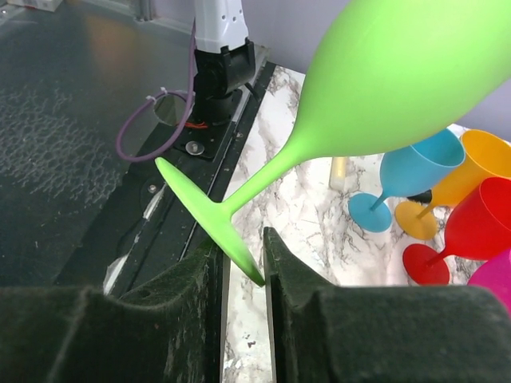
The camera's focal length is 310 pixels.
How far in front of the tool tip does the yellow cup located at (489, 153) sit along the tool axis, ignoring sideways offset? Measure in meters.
0.233 meters
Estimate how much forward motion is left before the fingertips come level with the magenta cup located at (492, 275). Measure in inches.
2.1 inches
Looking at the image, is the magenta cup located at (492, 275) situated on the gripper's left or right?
right
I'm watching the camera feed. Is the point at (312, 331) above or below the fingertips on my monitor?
below
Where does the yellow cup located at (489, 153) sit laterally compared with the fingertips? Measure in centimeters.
32.4 centimeters to the right
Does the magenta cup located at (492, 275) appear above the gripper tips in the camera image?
no
